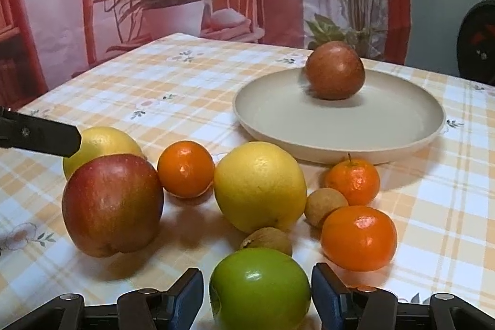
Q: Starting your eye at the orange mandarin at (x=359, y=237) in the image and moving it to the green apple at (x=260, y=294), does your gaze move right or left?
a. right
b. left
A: b.
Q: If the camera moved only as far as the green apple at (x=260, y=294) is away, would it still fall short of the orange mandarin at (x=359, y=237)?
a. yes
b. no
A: a.
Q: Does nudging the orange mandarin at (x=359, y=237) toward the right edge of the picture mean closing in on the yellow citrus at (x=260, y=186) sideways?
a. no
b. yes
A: a.
